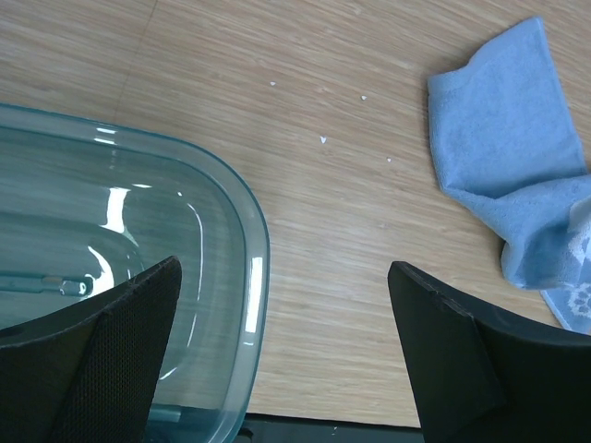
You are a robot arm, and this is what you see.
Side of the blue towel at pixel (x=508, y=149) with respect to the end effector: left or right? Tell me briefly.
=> Measured against the claw, the blue towel at pixel (x=508, y=149) lies right.
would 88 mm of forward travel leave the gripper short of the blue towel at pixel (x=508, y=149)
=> yep
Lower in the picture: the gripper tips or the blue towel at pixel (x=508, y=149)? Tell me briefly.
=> The gripper tips are lower in the picture.
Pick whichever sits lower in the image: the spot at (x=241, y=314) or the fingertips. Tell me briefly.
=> In the image, the spot at (x=241, y=314) appears lower than the fingertips.
